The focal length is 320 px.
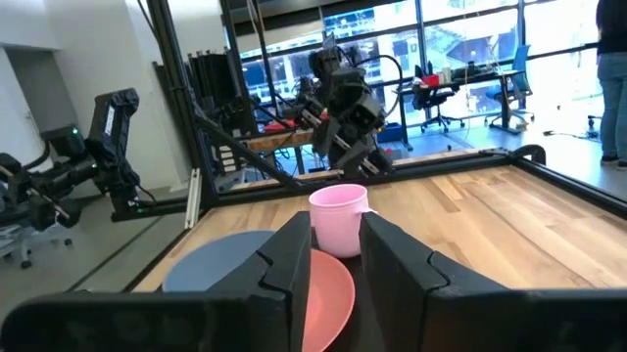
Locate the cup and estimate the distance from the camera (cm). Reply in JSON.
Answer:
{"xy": [340, 217], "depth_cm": 43.9}

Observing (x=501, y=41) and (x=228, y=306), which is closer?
(x=228, y=306)

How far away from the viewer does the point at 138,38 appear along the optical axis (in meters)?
3.587

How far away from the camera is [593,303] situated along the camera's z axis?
1.40 inches

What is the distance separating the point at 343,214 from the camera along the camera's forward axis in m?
0.439

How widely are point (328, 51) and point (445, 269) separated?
0.765 meters

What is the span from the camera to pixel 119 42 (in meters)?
3.618

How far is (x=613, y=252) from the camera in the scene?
37.7cm

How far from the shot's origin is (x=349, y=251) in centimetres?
44.8

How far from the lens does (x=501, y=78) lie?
4.123m

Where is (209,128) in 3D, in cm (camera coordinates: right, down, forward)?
(-24.3, -11.2, 75.6)

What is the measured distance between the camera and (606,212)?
46.1 cm

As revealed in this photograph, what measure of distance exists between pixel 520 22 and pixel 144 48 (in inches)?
184.19

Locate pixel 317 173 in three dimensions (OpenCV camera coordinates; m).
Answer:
(0.017, -0.006, 0.893)

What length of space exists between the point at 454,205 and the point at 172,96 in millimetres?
647

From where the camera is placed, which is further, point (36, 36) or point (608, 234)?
point (36, 36)

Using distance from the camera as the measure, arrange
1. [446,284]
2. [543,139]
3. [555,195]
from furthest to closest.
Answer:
1. [543,139]
2. [555,195]
3. [446,284]

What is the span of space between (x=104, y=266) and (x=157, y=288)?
2550mm
